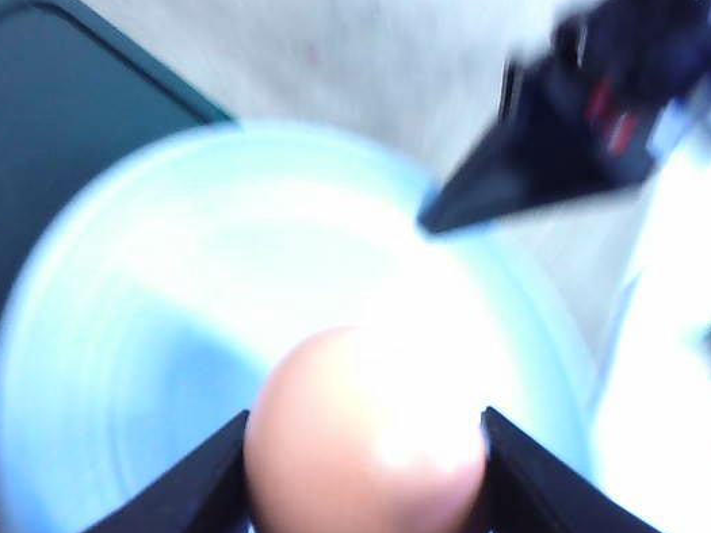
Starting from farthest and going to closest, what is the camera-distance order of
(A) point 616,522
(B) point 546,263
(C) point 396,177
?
(B) point 546,263
(C) point 396,177
(A) point 616,522

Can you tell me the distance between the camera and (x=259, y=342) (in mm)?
245

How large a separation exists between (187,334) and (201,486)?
151mm

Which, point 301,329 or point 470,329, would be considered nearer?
point 301,329

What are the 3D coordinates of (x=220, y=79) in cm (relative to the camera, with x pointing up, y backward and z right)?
(10.5, -35.2, -7.6)

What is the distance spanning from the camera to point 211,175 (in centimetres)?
25.0

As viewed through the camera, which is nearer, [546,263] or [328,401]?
[328,401]

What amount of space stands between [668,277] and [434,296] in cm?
20.4

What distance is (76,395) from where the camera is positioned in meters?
0.215

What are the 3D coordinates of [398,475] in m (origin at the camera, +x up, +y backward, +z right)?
(-0.031, -0.090, 0.006)

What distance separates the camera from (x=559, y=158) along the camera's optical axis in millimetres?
238

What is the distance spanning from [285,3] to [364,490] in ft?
1.239

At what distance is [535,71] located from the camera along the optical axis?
0.241 meters

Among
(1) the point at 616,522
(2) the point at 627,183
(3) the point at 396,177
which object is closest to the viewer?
(1) the point at 616,522

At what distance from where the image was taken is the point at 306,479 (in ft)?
0.300

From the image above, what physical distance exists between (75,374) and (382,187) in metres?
0.144

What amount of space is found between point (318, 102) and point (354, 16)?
0.302 feet

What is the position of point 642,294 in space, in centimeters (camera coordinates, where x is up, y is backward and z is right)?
(-1.7, -37.9, 17.9)

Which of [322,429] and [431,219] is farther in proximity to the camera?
[431,219]

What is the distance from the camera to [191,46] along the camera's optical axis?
35.7 centimetres

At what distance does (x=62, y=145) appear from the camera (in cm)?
29.3

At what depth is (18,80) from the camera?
30.4cm

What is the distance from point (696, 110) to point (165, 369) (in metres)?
0.215
